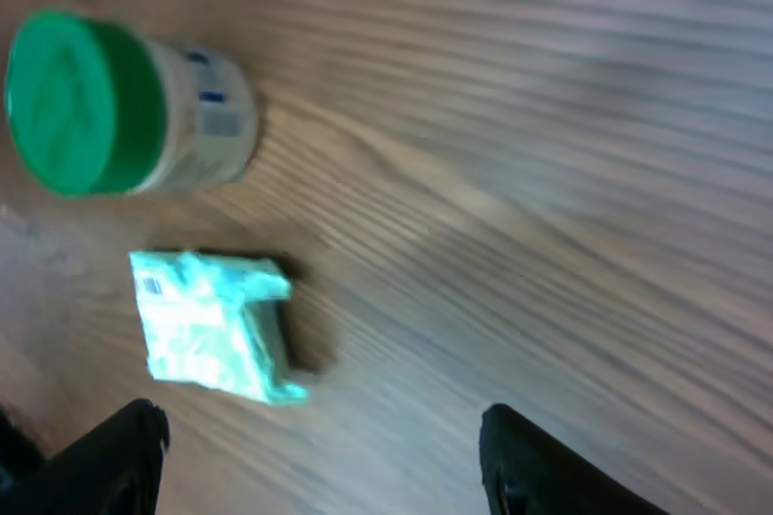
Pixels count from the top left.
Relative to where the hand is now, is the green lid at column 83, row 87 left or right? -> Left.
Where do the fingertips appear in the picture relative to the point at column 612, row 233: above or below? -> Below.
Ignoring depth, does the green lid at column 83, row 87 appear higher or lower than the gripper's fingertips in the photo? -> Higher.
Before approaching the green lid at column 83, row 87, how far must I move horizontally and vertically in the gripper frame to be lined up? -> Left by 87 millimetres and up by 58 millimetres.
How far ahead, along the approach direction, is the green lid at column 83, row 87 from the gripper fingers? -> 98 millimetres.
